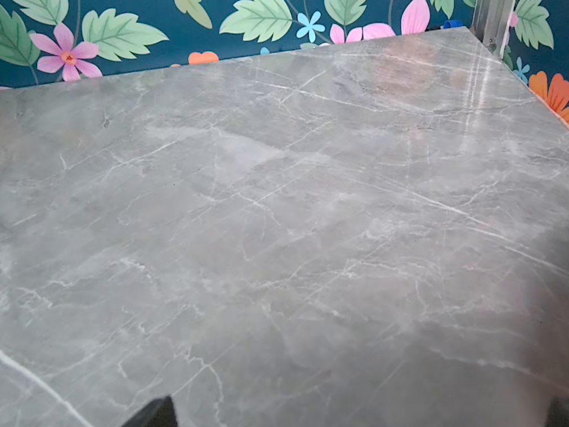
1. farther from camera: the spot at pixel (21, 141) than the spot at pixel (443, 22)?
No.
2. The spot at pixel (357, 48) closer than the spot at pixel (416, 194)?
No.
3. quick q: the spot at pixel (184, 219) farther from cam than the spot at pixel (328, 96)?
No.
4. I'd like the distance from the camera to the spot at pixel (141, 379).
20.2 cm.
